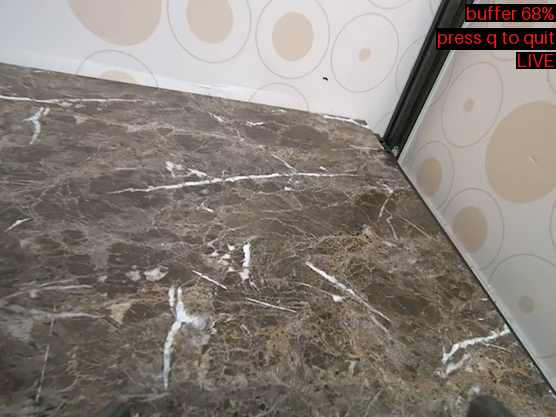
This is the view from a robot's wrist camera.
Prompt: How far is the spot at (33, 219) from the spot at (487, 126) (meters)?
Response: 0.487 meters

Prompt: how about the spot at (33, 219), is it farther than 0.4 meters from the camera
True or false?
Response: false

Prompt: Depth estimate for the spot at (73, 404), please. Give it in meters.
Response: The depth is 0.191 meters.

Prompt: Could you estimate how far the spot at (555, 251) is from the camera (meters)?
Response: I'd say 0.327 meters.

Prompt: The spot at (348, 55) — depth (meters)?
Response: I'd estimate 0.508 meters.

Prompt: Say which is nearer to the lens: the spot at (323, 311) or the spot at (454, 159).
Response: The spot at (323, 311) is in front.

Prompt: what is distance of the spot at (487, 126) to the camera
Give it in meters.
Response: Maybe 0.421 meters.

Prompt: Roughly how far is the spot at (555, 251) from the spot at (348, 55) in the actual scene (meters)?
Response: My estimate is 0.356 meters.

